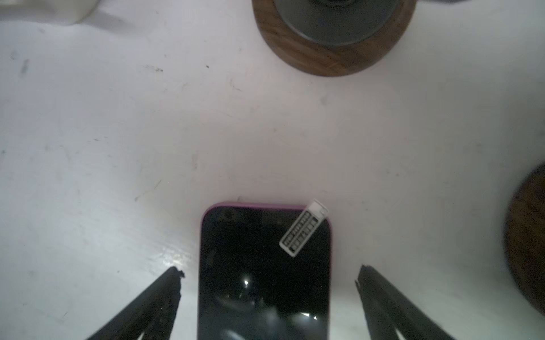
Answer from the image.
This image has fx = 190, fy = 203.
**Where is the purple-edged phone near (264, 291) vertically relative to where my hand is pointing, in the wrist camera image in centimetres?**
Down 1.7 centimeters.

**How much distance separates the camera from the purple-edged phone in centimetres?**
About 10.5 centimeters.

